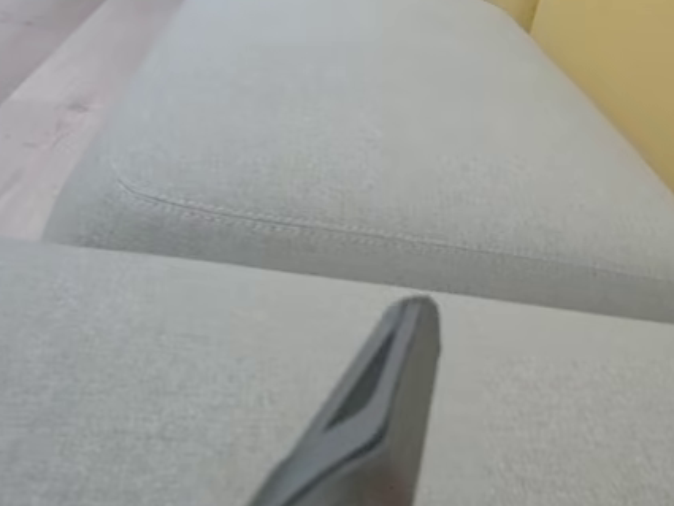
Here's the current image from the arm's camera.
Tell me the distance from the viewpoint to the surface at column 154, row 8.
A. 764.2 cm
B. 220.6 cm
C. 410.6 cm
B
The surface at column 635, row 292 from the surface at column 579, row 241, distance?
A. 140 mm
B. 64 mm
B
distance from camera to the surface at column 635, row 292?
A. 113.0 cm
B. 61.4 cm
B
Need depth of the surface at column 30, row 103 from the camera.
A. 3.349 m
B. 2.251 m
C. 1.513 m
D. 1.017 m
C
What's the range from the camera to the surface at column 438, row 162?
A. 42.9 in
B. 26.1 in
B
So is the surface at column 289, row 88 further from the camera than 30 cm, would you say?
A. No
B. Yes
B
